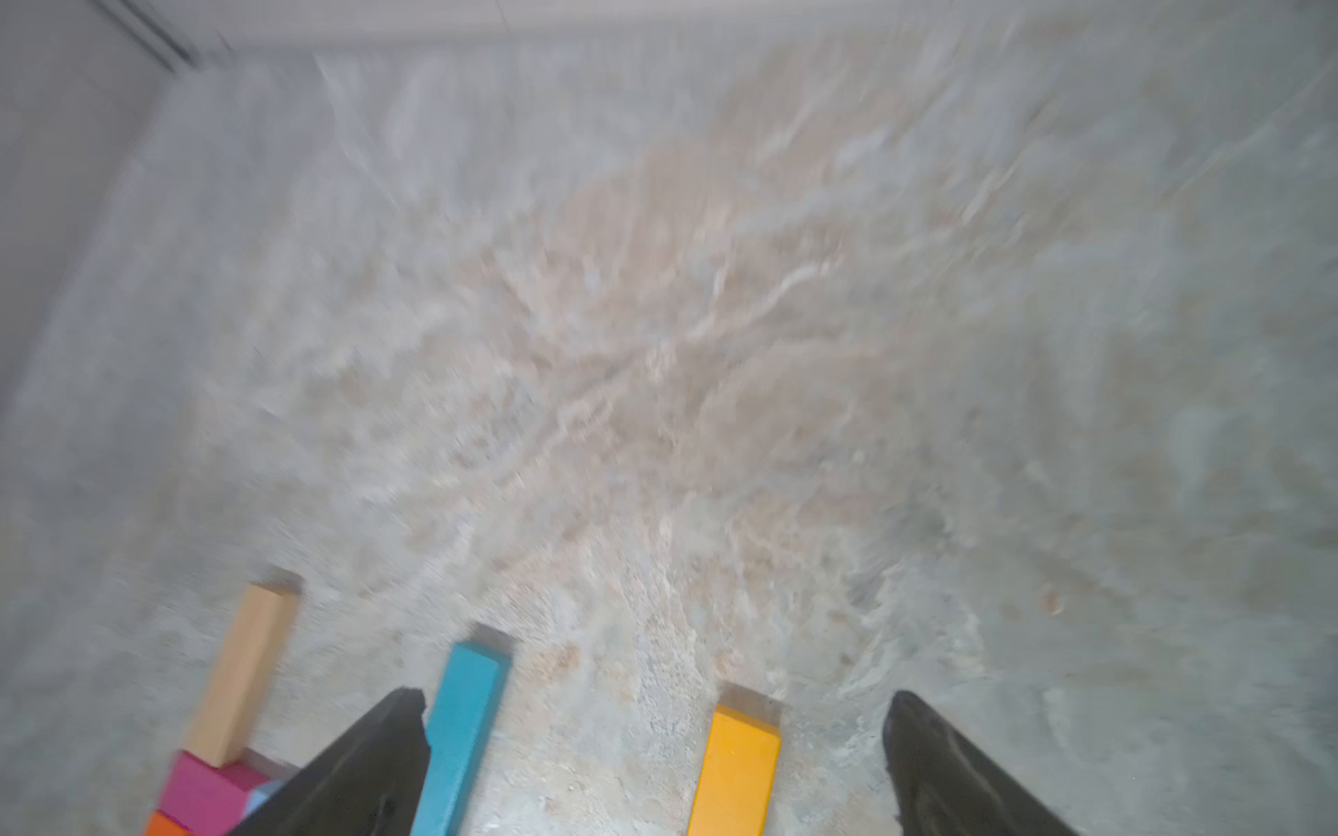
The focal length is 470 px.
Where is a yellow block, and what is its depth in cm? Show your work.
Pixel: (732, 799)
Edge pixels: (701, 770), (771, 786)
Size in the image = sqrt((771 - 701)**2 + (786 - 770)**2) = 72 px
True size ~ 2.9 cm
Distance from the camera = focal length * true size / size in the image = 470 * 2.9 / 72 = 18.9 cm
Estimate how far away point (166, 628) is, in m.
0.308
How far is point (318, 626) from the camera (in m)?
0.281
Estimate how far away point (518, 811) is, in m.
0.229
